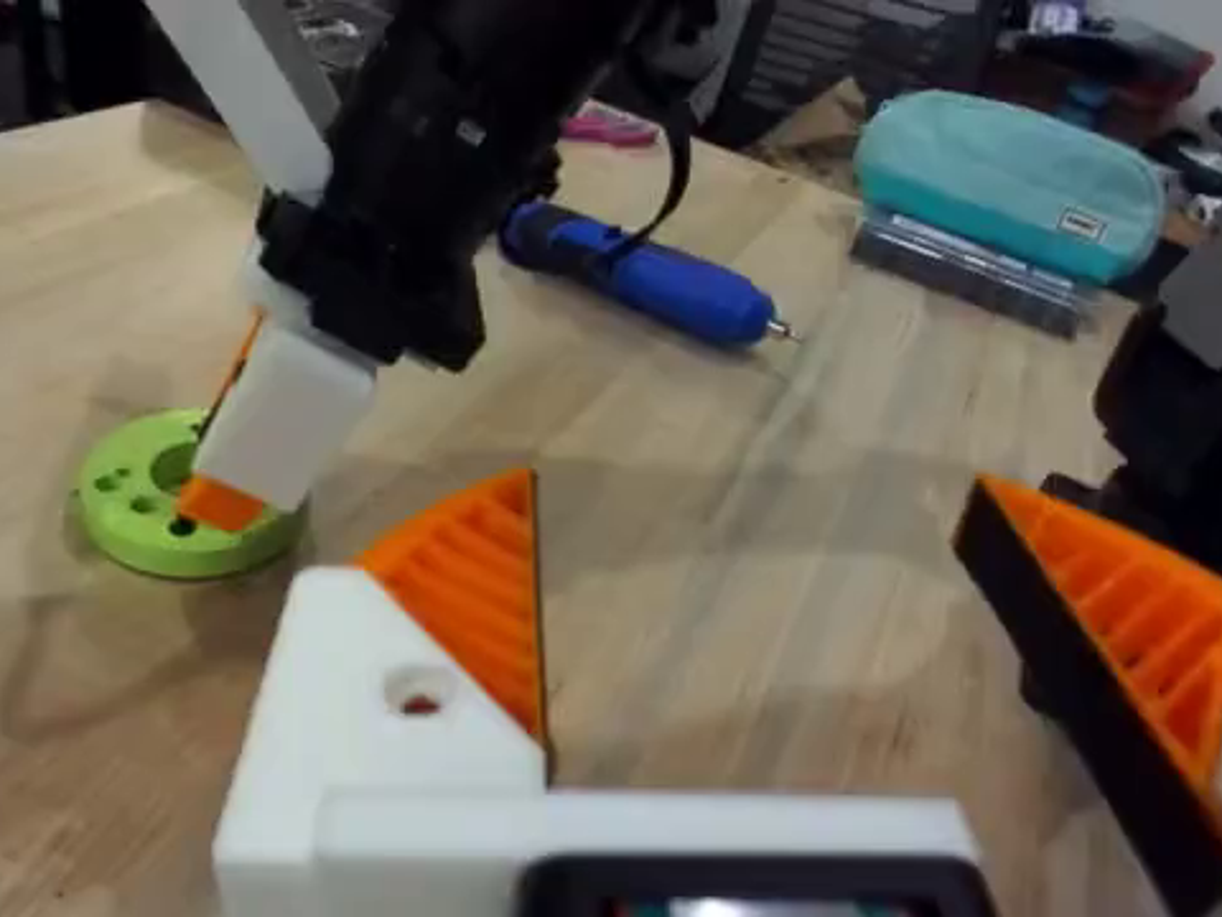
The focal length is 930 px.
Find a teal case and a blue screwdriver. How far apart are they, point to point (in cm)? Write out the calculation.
Teal case: pixel (973, 164), depth ≈ 75.5 cm
Blue screwdriver: pixel (686, 291), depth ≈ 58.0 cm
Gap across the image ≈ 29.5 cm
Depth gap = 75.5 − 58.0 = 17.5 cm
Distance = √(gap across the image² + depth gap²) = √(29.5² + 17.5²) = 34.3 cm
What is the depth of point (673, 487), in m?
0.475
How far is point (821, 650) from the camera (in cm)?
40.4
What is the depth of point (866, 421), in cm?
56.9
